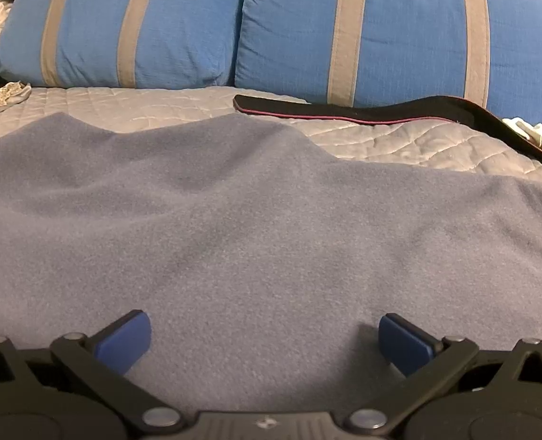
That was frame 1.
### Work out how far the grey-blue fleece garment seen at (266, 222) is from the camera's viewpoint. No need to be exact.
Approximately 20 centimeters

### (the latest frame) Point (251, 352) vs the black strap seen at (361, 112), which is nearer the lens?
Point (251, 352)

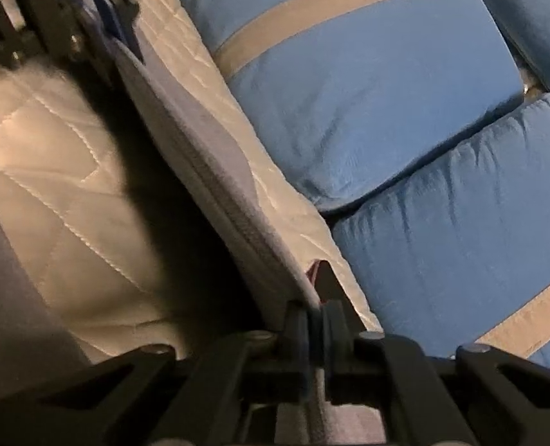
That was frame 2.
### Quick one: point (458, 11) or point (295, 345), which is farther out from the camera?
Point (458, 11)

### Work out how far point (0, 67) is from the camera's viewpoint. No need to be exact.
Approximately 17 centimeters

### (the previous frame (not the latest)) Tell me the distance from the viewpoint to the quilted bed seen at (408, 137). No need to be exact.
Approximately 42 centimeters

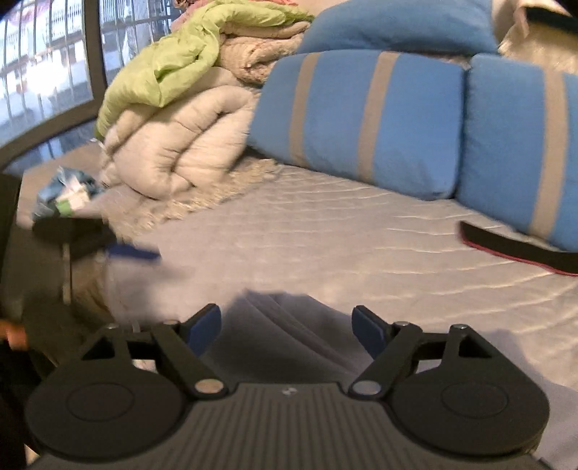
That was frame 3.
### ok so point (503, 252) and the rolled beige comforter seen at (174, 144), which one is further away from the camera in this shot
The rolled beige comforter seen at (174, 144)

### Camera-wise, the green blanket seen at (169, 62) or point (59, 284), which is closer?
Point (59, 284)

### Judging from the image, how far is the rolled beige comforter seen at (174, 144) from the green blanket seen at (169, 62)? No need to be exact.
Approximately 22 centimeters

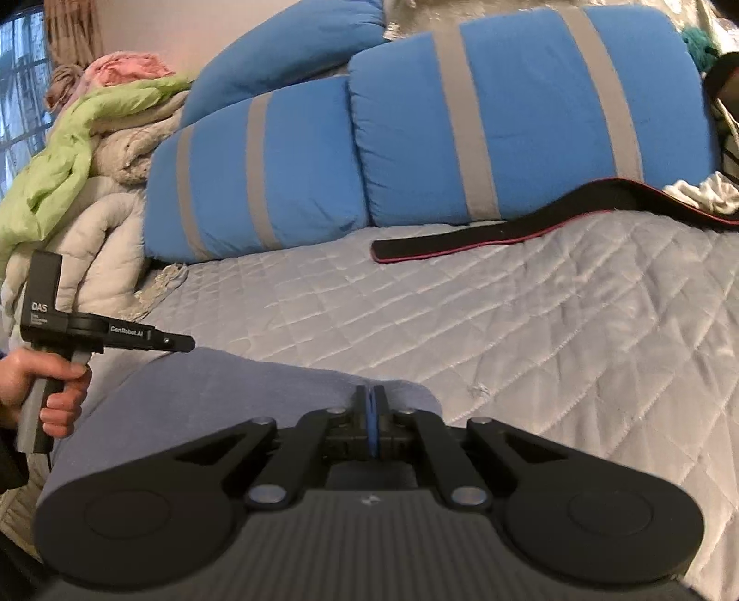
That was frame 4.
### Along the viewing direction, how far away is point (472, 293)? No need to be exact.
Approximately 32 centimeters

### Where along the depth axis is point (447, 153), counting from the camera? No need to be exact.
Approximately 43 centimeters

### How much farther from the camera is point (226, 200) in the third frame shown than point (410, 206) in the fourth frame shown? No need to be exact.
12 centimeters

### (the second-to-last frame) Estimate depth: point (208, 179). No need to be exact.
Approximately 70 centimeters

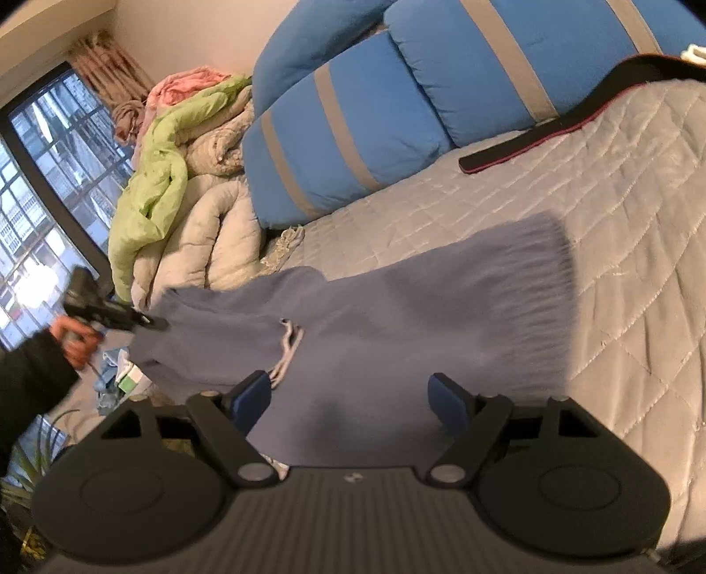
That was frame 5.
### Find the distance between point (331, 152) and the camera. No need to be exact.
Approximately 67 centimeters

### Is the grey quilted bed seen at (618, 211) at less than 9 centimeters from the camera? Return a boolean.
False

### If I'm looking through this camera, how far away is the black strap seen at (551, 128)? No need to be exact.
Approximately 34 centimeters

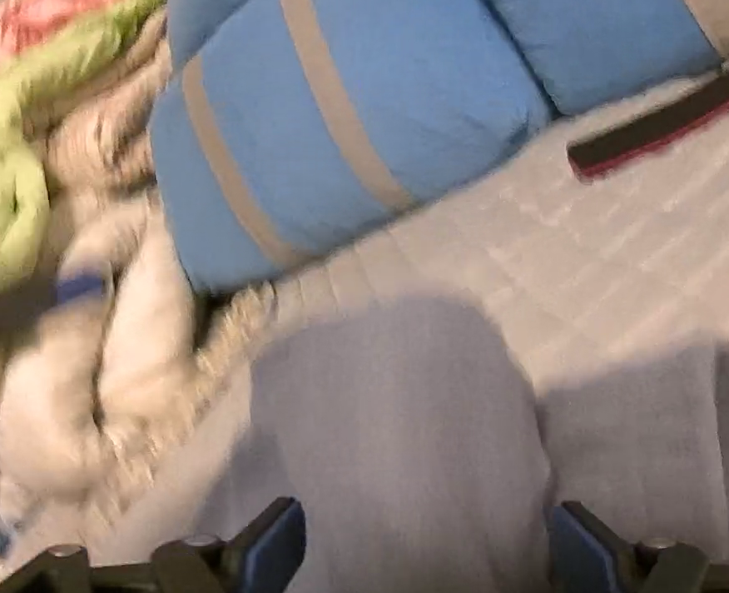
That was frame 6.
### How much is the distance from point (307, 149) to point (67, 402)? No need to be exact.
Approximately 45 centimeters

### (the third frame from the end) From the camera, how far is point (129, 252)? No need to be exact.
Approximately 67 centimeters

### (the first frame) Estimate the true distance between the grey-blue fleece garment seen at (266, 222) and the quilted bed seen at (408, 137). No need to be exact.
Approximately 30 centimeters

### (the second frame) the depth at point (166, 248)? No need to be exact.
Approximately 23 centimeters

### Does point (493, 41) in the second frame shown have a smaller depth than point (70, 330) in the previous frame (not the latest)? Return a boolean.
False

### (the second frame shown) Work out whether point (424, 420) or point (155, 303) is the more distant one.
Point (155, 303)

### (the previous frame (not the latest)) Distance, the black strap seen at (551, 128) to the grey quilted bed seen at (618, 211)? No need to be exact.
Approximately 24 centimeters

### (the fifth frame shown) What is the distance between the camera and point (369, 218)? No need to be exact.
Approximately 59 centimeters

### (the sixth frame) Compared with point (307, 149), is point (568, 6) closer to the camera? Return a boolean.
True

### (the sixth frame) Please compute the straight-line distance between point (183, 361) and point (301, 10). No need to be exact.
Approximately 49 centimeters

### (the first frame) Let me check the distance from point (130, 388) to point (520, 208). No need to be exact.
Approximately 26 centimeters

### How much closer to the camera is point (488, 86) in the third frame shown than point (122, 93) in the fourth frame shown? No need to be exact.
29 centimeters

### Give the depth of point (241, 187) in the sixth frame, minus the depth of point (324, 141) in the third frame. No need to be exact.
17 centimeters

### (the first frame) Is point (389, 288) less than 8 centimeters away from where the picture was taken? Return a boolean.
False

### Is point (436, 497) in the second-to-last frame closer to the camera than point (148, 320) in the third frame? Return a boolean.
True

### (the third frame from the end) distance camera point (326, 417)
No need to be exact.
Approximately 10 centimeters

